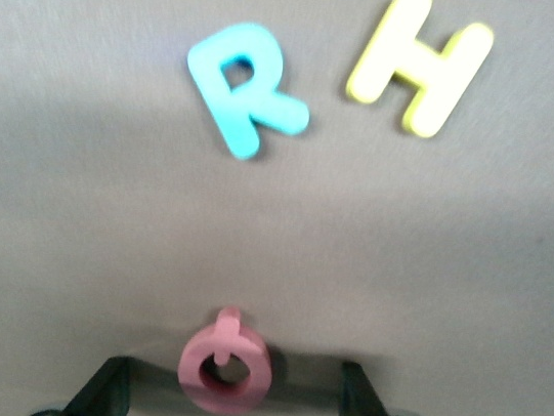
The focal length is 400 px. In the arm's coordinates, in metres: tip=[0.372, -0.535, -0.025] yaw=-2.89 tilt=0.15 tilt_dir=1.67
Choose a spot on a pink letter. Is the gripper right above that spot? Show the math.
Pink letter: pixel (226, 370)
Going straight down, the gripper lands at: (234, 383)
Offset right in the picture ≈ -0.001 m
Offset up in the picture ≈ 0.018 m
Picture right, in the arm's axes = (cos(yaw), sin(yaw)) = (cos(-2.89), sin(-2.89)) = (-0.969, -0.249)
Picture up, in the arm's axes = (-sin(yaw), cos(yaw)) = (0.249, -0.969)
Move = offset right * picture right + offset up * picture up = -0.001 * (-0.969, -0.249) + 0.018 * (0.249, -0.969) = (0.005, -0.017) m
Goal = tip + move = (0.372, -0.535) + (0.005, -0.017) = (0.377, -0.552) m
Distance to move = sqrt(0.005^2 + (-0.017)^2) = 0.018 m
Lined up (within 0.02 m)? 0.018 < 0.02, so yes
